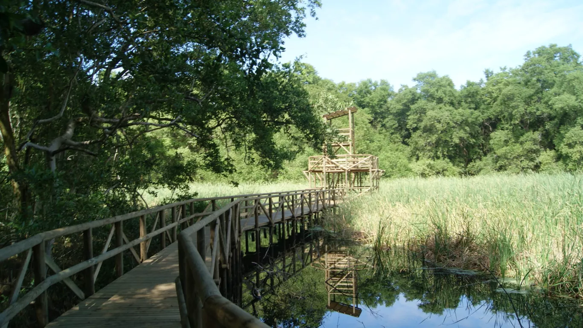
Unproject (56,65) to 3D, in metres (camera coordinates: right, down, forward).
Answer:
(-3.99, -1.67, 7.76)

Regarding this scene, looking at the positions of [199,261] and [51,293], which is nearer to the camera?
[199,261]

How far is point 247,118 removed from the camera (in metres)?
11.1

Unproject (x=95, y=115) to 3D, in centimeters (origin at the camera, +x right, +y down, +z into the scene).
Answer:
(-367, -90, 858)

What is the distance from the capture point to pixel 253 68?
5840 millimetres

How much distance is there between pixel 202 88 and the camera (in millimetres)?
10484

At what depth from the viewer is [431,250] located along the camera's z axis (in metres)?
9.74

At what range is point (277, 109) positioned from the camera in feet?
38.7

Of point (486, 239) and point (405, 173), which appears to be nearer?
point (486, 239)

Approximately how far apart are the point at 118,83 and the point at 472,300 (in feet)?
24.1

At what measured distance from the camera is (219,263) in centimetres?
791

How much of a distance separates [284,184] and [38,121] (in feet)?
86.4

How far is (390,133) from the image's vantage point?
160 feet

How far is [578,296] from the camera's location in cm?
667

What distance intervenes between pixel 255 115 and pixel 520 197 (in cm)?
638

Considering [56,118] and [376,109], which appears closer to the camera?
[56,118]

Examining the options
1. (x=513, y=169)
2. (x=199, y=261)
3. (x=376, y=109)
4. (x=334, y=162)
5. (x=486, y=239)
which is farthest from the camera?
(x=376, y=109)

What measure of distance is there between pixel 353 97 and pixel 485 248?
45.6 meters

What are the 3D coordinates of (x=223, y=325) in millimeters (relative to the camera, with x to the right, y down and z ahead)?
(-238, 566, 1607)

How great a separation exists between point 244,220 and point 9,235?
8.18m

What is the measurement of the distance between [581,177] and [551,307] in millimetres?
6339

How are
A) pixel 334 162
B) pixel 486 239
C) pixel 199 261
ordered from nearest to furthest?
pixel 199 261, pixel 486 239, pixel 334 162

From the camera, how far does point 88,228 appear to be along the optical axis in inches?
189
